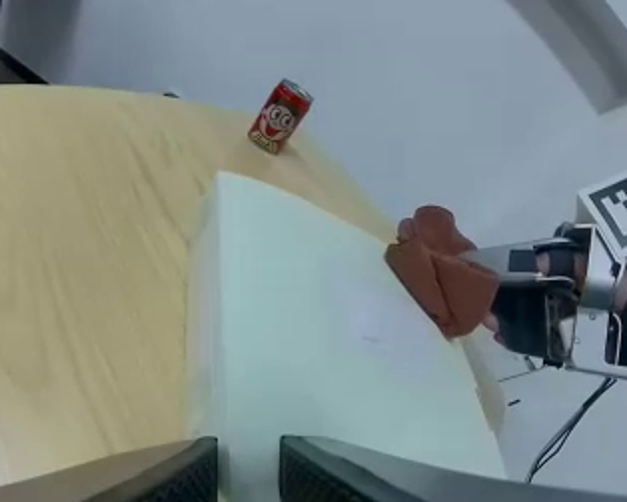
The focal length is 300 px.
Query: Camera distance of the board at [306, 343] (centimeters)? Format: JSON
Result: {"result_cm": 15.3}
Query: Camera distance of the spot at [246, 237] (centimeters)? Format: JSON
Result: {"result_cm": 17.7}
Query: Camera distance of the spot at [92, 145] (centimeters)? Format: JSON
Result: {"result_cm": 21.6}
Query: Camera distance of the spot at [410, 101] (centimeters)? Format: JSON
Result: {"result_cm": 91.4}
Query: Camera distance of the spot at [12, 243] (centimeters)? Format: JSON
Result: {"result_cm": 12.6}
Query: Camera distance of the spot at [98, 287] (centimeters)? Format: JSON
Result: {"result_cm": 14.9}
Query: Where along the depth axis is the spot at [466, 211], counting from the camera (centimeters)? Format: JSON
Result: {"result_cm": 102.0}
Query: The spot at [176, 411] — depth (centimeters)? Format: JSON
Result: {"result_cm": 13.5}
